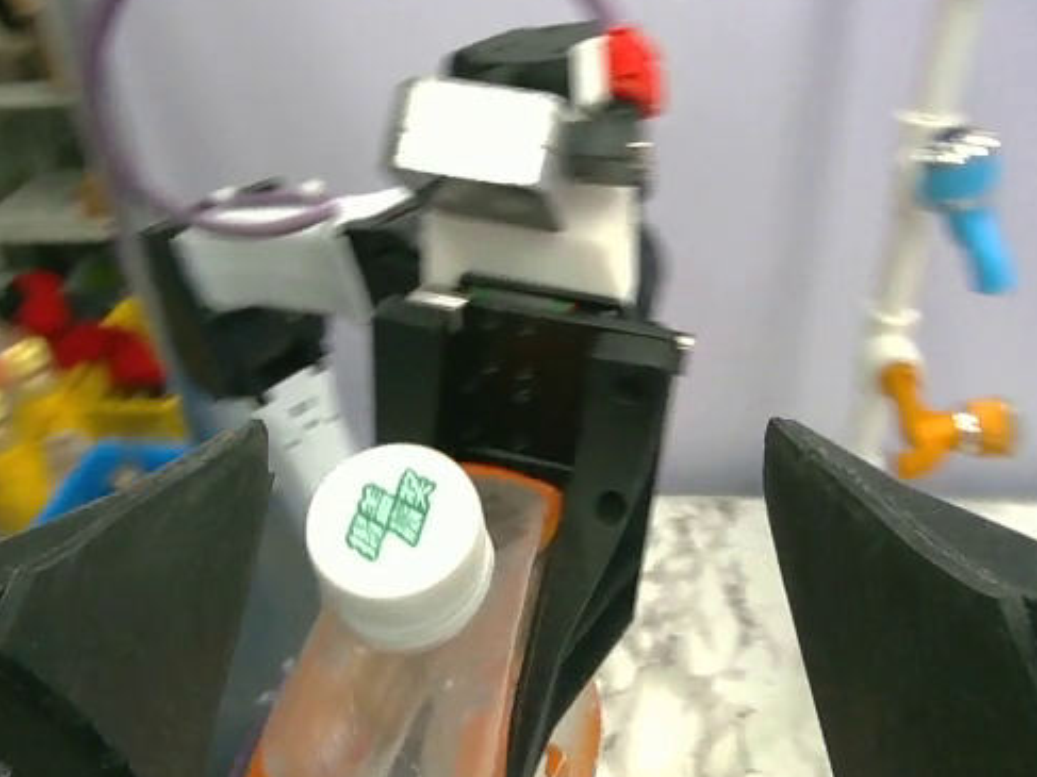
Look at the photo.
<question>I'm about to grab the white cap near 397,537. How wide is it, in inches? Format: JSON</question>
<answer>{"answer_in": 1.1}</answer>
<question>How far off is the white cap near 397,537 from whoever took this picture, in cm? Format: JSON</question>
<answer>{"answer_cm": 13.3}</answer>
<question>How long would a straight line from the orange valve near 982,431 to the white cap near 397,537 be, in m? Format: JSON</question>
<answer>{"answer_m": 0.506}</answer>
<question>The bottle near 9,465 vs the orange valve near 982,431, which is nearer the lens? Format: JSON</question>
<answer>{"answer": "orange valve"}</answer>
